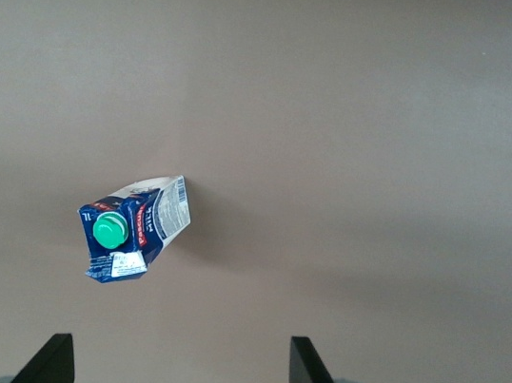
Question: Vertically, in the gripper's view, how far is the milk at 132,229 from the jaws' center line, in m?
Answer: Up: 0.022 meters

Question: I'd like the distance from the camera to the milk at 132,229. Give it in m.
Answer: About 0.343 meters

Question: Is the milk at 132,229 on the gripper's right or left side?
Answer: Left

